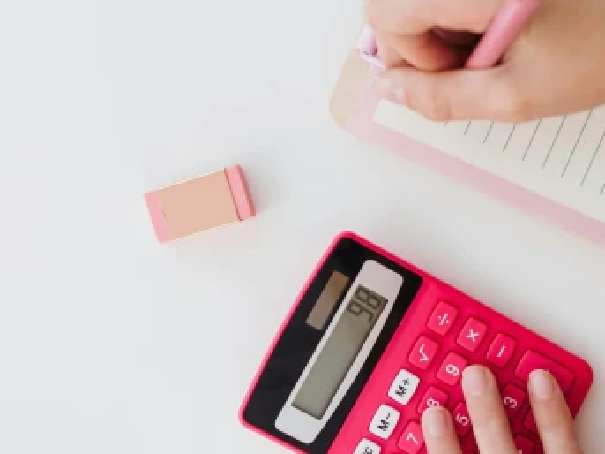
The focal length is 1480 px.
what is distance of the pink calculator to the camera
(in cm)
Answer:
69.3
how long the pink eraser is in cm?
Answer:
4.6
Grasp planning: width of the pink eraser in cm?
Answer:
2.4
